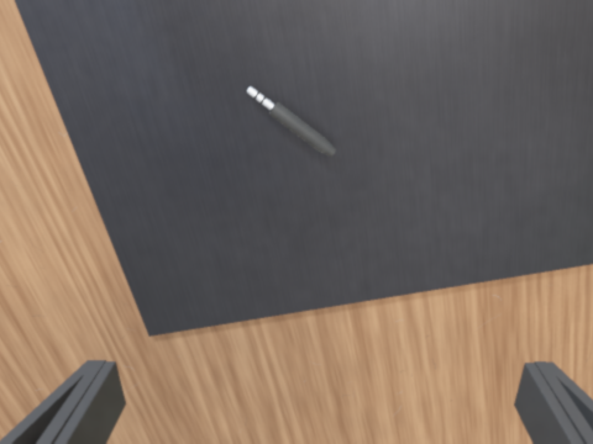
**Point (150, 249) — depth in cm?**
Point (150, 249) is at a depth of 24 centimetres.

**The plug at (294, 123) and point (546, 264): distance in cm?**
Going straight from the plug at (294, 123) to point (546, 264) covers 16 centimetres.

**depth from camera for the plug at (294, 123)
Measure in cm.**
Seen from the camera, the plug at (294, 123) lies at a depth of 21 centimetres.

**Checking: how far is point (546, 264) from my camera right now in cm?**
Point (546, 264) has a depth from the camera of 24 centimetres.

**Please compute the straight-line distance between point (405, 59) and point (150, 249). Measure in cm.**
Between point (405, 59) and point (150, 249), the distance is 16 centimetres.

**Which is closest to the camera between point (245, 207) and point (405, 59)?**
Of point (245, 207) and point (405, 59), the one in front from the camera's view is point (405, 59).

